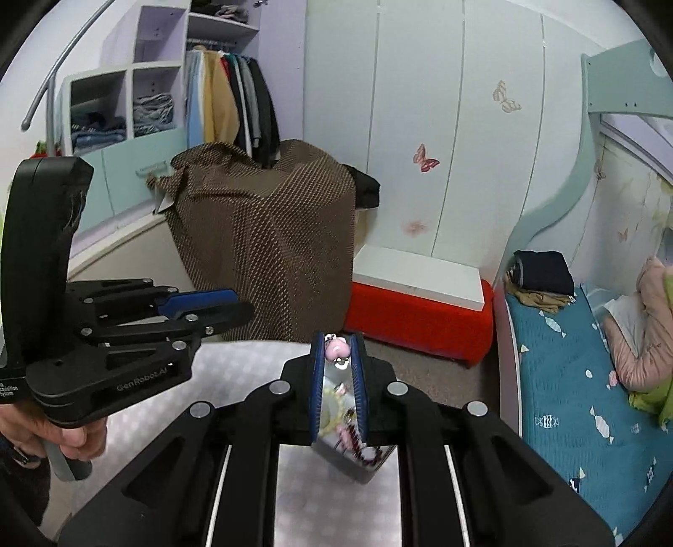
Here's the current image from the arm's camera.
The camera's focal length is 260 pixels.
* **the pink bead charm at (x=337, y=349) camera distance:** 12.4cm.
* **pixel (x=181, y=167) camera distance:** 75.1cm.
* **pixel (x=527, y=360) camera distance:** 66.9cm.
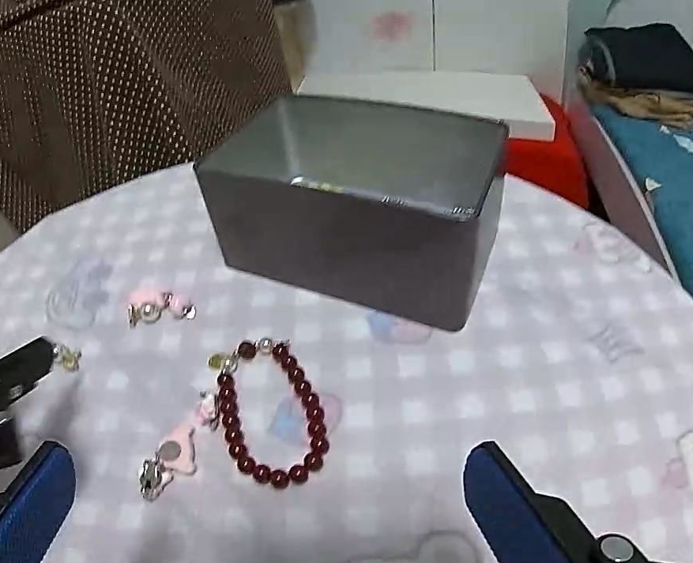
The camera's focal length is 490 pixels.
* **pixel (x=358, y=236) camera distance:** 21.8cm.
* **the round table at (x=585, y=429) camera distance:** 19.1cm.
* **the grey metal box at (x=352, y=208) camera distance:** 20.8cm.
